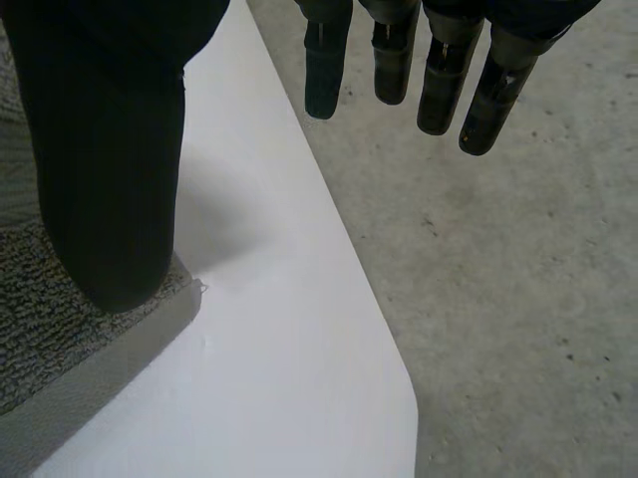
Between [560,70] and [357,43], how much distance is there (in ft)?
0.79

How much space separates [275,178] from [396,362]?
308mm

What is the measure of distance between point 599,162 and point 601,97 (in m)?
0.07

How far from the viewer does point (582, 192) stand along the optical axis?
1.522ft

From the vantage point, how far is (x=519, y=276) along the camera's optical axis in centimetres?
50.4

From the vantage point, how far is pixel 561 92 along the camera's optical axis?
1.474 ft

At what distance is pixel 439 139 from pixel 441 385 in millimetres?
346

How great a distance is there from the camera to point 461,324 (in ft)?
1.77

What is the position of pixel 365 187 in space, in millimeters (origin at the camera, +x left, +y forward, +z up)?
(-68, 537, 66)

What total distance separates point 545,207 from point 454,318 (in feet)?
0.61

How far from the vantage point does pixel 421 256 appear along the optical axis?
1.756 feet

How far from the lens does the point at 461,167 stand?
19.60 inches

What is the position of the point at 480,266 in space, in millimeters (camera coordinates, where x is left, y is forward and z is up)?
(-218, 515, -40)

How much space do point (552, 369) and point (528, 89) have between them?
1.183ft

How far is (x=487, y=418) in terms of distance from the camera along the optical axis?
55.4 cm

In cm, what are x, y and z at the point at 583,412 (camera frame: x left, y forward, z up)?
(-35.5, 51.4, -23.4)

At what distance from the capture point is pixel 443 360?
556 mm

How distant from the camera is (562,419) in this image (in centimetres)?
52.4
